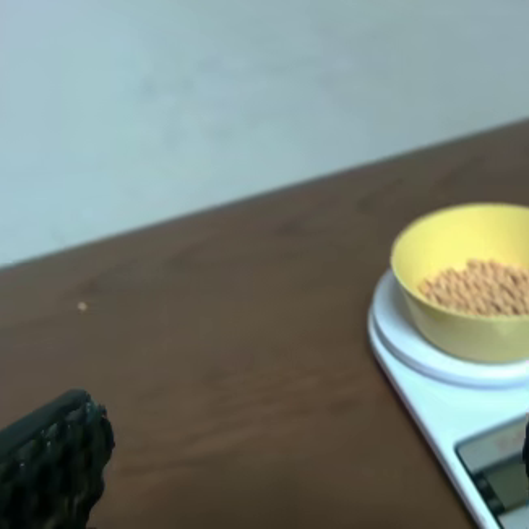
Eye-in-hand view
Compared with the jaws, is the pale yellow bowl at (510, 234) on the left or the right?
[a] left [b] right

b

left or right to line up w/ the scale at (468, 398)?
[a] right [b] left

a

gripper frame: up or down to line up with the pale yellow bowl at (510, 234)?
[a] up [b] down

b

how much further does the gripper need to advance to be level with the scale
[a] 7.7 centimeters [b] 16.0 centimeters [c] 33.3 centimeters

b

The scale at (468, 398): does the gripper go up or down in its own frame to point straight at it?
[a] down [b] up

a

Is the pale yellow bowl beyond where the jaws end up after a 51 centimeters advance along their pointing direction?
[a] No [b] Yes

a

